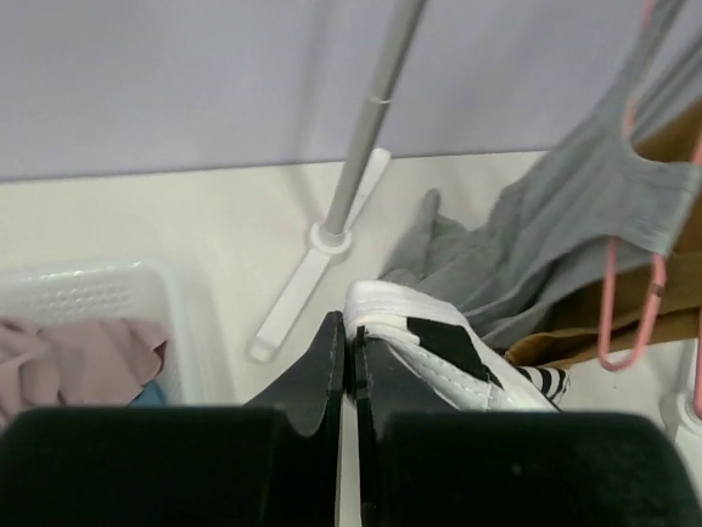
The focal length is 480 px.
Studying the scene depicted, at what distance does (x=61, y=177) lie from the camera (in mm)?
613

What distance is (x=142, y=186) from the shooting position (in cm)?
63.7

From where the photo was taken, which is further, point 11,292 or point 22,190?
point 22,190

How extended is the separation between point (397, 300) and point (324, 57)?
485 mm

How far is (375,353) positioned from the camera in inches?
4.35

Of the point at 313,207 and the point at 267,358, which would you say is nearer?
the point at 267,358

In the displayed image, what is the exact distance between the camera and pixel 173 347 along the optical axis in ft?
1.451

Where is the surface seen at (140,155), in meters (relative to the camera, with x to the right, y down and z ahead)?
(-0.270, -0.139, 0.613)

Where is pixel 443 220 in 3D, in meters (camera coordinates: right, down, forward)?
(0.133, -0.061, 0.679)

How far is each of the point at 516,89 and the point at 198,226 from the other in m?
0.481

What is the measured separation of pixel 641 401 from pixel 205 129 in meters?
0.661

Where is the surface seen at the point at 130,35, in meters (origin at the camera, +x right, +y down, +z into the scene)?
(-0.220, -0.228, 0.476)

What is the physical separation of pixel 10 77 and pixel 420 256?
0.494m

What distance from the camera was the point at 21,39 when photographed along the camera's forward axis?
45.5cm

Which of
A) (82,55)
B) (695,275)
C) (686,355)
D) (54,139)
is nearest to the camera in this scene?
(695,275)

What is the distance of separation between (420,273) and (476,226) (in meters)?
0.147

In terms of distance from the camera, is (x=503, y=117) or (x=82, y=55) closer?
(x=82, y=55)

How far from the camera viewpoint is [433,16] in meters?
0.537

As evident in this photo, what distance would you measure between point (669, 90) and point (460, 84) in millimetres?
380

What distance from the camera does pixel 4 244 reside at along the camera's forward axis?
55.7 cm

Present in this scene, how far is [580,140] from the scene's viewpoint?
1.395 ft

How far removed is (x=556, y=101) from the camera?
2.342 ft

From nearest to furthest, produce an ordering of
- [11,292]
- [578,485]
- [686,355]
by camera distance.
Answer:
[578,485] < [11,292] < [686,355]
